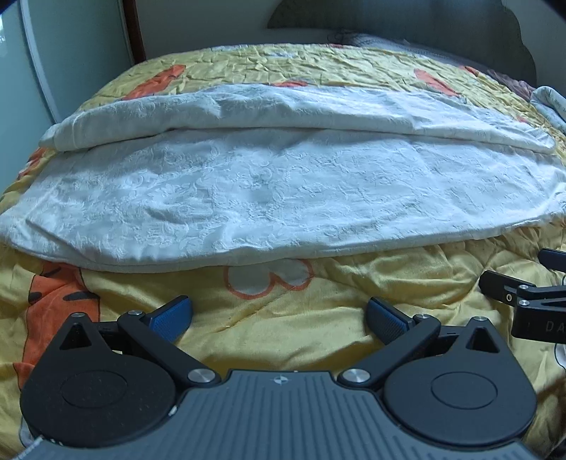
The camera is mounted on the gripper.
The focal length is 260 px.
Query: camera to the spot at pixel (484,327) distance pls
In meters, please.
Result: 0.074 m.
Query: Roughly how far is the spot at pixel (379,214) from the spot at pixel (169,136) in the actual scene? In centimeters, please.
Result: 21.3 cm.
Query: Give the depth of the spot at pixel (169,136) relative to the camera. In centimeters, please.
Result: 24.3 cm.
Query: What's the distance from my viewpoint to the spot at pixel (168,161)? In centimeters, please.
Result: 22.0 cm.
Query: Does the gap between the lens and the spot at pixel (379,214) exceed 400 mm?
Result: No.
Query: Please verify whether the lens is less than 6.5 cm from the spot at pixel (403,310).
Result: No.
